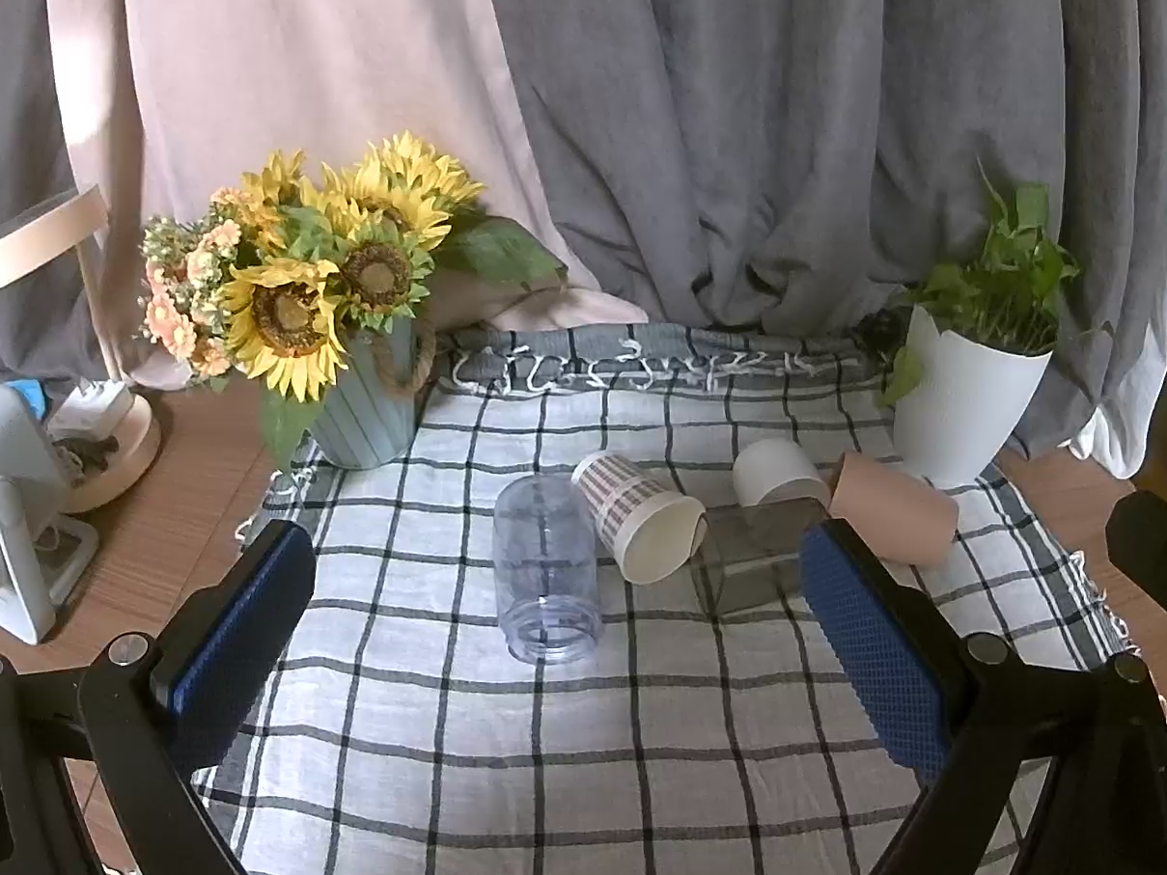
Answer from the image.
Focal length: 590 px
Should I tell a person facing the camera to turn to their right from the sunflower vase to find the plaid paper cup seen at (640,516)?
no
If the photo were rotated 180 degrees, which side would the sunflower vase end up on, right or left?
right
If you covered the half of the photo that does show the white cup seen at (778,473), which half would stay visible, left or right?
left
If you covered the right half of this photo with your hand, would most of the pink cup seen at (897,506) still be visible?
no
